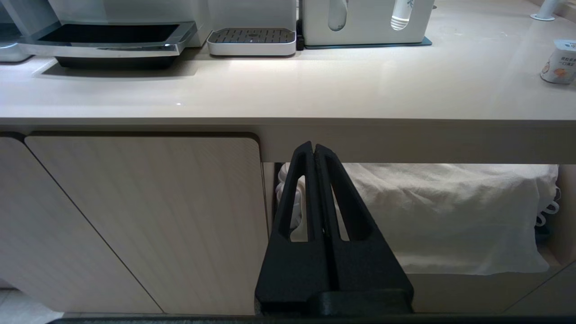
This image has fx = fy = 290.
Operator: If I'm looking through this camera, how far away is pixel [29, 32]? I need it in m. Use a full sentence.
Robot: The depth of pixel [29, 32] is 0.622 meters.
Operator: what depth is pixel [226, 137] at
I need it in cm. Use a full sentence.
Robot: The range from the camera to pixel [226, 137] is 48.0 centimeters.
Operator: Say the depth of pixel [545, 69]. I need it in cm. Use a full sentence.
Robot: Measured from the camera, pixel [545, 69] is 54.4 centimeters away.
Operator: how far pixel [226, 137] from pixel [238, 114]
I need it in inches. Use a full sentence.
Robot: A straight line from pixel [226, 137] to pixel [238, 114] would be 1.7 inches long.
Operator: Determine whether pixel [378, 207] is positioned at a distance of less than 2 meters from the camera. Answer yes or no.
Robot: Yes.
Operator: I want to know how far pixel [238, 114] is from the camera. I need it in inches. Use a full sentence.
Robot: Measured from the camera, pixel [238, 114] is 18.4 inches away.
